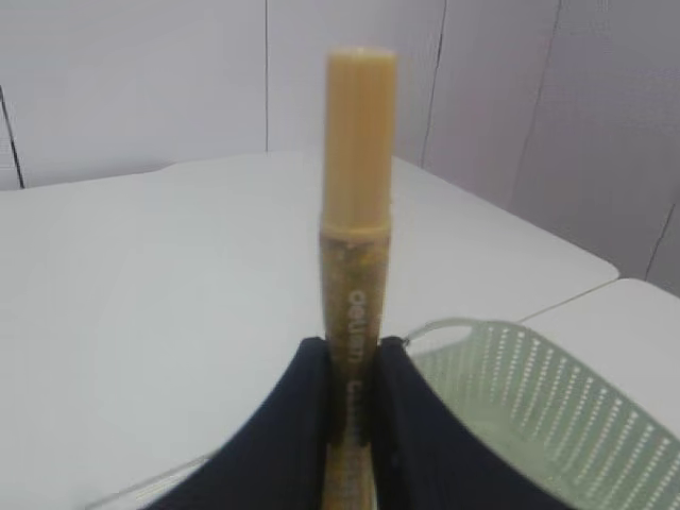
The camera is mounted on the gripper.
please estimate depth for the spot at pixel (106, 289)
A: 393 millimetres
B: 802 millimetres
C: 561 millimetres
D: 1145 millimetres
C
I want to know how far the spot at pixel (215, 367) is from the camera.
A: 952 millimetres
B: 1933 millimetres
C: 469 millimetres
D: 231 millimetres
C
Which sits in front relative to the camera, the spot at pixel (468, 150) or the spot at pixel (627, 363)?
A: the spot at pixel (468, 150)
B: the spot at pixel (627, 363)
B
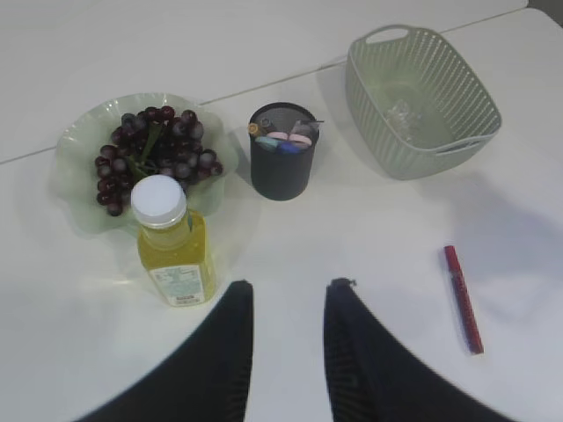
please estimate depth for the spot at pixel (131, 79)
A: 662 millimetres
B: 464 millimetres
A
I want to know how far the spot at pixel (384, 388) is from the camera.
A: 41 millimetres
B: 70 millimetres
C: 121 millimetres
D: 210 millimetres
B
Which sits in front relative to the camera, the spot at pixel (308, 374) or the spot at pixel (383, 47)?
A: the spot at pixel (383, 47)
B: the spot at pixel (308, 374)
B
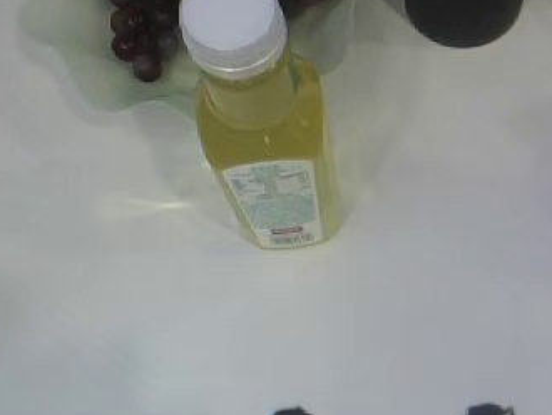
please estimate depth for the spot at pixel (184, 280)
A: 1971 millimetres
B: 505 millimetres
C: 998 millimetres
B
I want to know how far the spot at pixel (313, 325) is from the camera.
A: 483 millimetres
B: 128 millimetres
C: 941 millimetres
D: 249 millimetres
A
